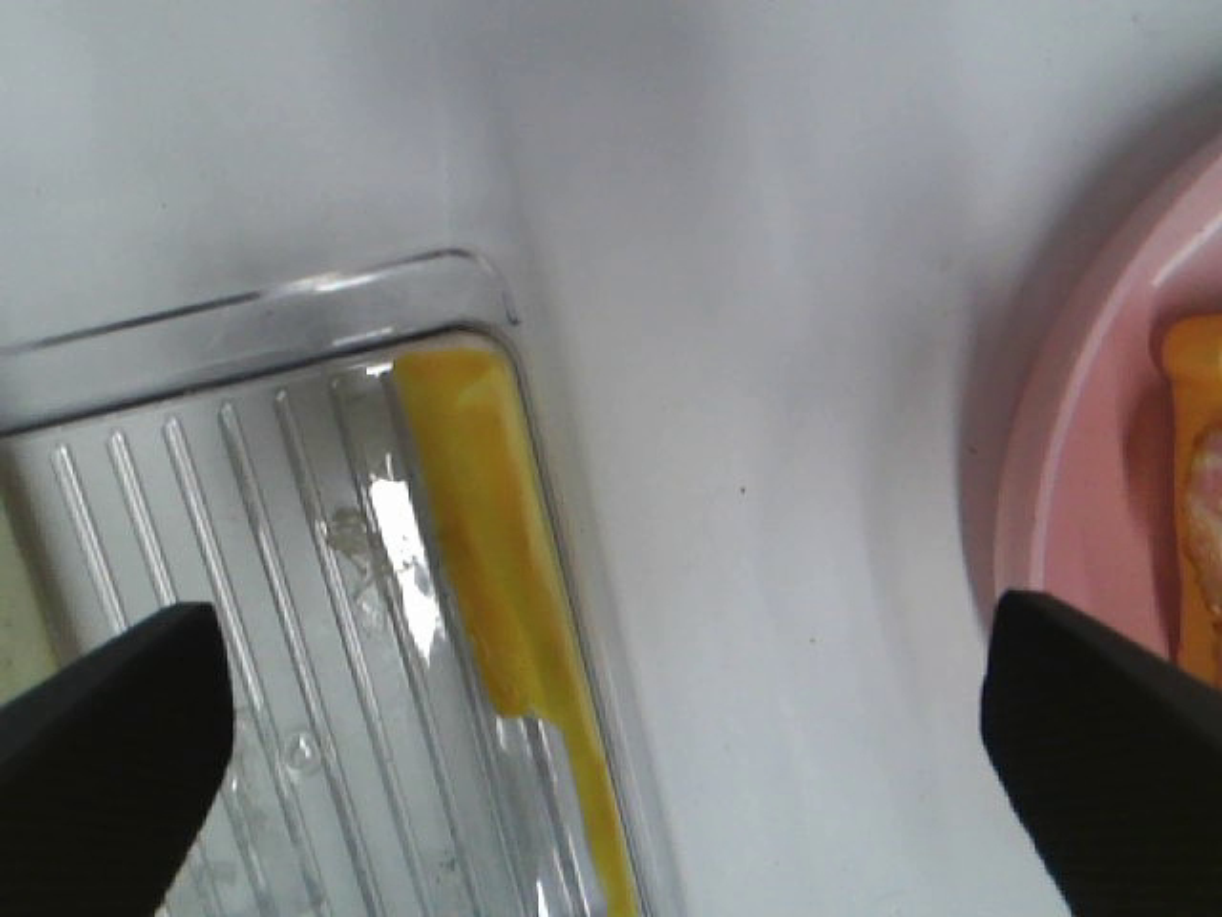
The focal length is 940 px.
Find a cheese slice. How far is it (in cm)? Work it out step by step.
Location: (506, 575)
Opposite edges: (472, 647), (573, 620)
Apparent size = √((573 − 472)² + (647 − 620)²) = 105 px
Actual size ≈ 2.3 cm
Depth = focal length × actual size ÷ apparent size = 940 × 2.3 ÷ 105 = 20.6 cm
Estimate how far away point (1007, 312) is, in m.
0.22
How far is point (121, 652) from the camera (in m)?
0.10
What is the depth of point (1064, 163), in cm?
21.2
